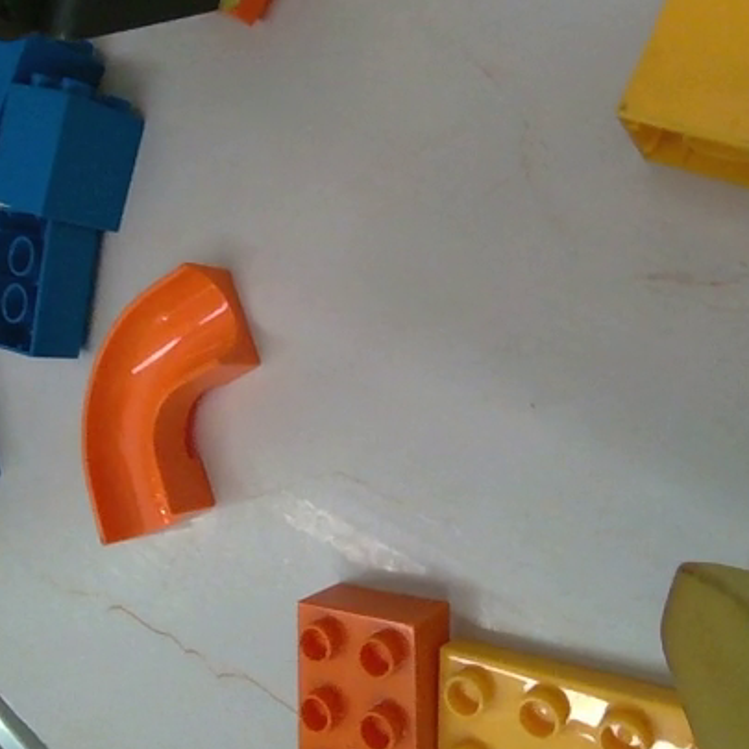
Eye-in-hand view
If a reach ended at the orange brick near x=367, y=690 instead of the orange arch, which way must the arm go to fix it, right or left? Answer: left
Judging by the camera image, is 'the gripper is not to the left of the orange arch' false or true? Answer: true
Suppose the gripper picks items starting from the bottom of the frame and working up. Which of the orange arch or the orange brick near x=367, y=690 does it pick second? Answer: the orange arch
